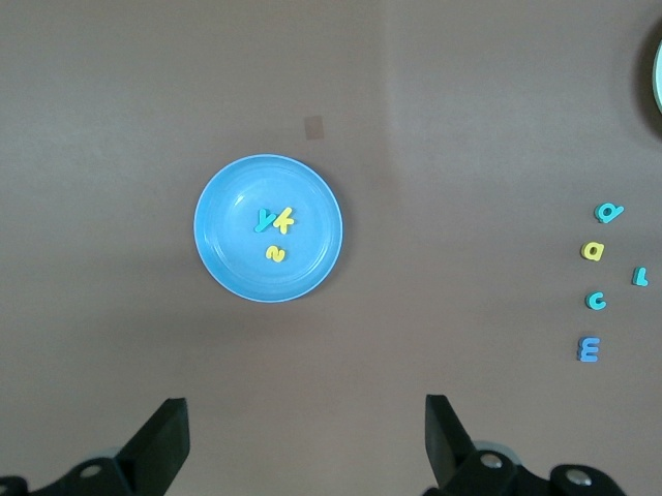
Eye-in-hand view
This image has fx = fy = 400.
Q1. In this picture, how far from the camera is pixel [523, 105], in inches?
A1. 20.7

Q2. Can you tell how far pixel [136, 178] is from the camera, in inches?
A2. 21.5

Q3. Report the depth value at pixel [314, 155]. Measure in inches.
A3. 21.2

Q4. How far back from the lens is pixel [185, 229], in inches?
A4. 21.9

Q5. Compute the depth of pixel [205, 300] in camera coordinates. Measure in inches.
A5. 22.5

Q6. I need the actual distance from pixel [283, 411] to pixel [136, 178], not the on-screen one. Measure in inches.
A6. 15.6

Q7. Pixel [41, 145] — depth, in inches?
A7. 21.3

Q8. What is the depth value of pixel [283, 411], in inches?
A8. 23.6

